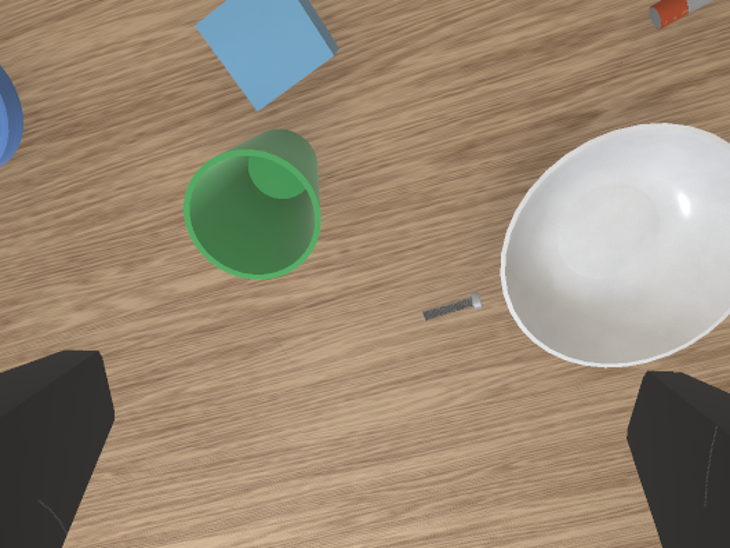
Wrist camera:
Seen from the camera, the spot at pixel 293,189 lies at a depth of 39.1 cm.
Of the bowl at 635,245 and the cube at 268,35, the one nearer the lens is the cube.
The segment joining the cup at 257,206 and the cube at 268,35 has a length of 10.6 cm.
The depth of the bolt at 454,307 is 42.2 cm.
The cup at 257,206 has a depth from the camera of 37.4 cm.
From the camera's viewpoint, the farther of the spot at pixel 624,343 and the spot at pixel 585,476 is the spot at pixel 585,476.
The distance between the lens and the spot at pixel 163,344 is 44.8 cm.
